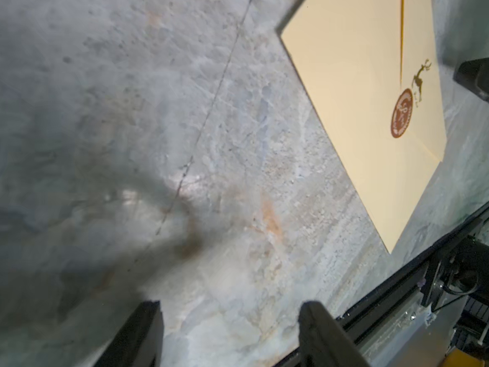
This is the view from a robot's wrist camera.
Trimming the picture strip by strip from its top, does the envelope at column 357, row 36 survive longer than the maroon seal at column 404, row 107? no
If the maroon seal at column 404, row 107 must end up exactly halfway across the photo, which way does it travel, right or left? left
